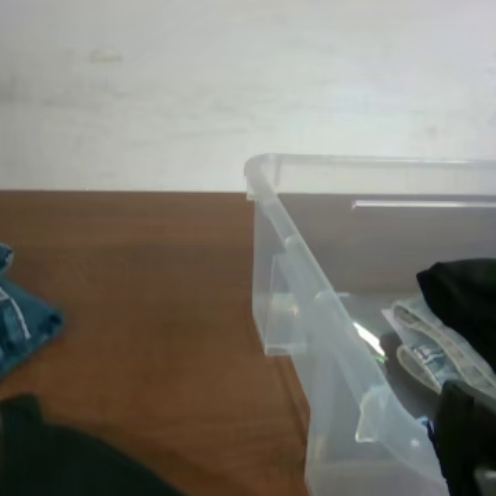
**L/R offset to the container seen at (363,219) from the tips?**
The lateral move that lines the hand up with the container seen at (363,219) is 12 cm right.

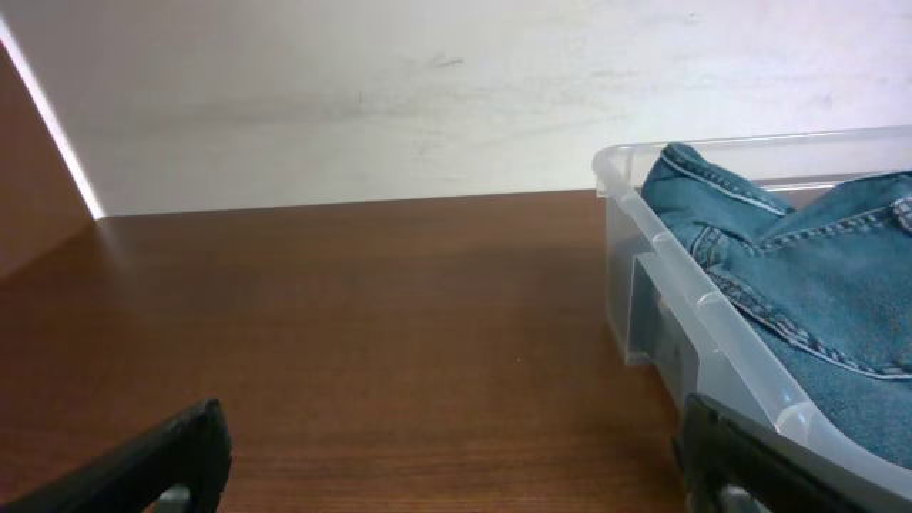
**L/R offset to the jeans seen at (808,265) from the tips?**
The lateral move that lines the hand up with the jeans seen at (808,265) is 20 cm right.

